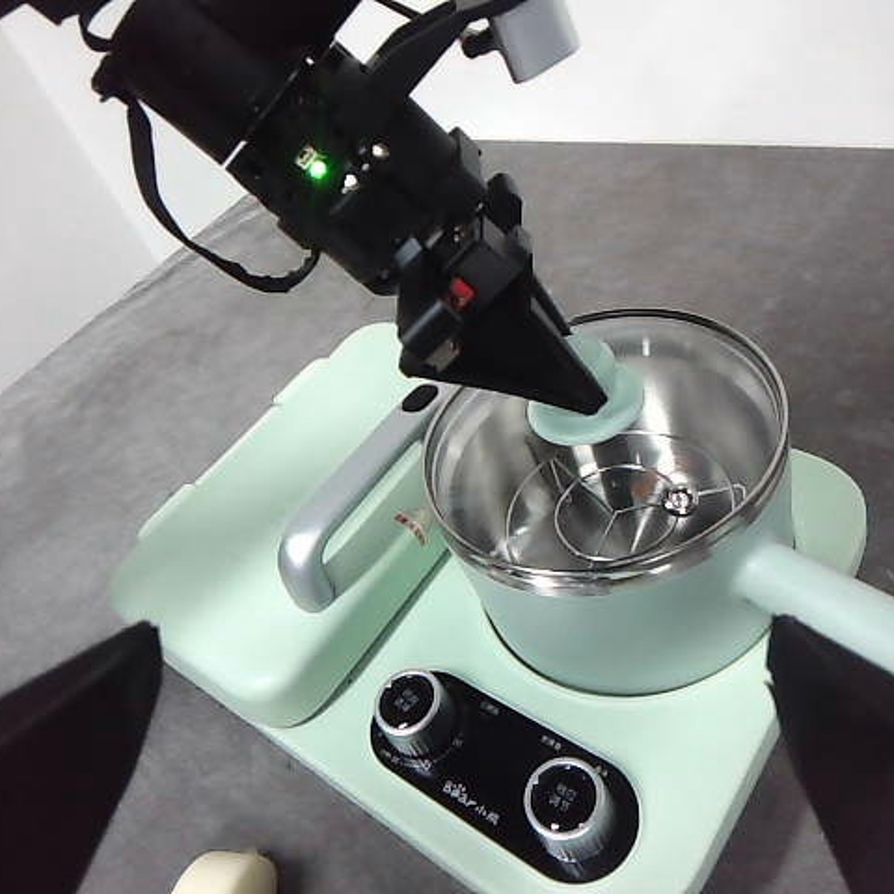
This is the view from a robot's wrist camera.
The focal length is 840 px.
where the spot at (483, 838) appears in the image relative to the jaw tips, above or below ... Below.
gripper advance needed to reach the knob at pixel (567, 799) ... 15.0 cm.
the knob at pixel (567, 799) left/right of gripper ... Right.
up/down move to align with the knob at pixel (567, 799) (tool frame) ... Down 17.4 cm.
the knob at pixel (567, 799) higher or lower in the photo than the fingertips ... Lower.
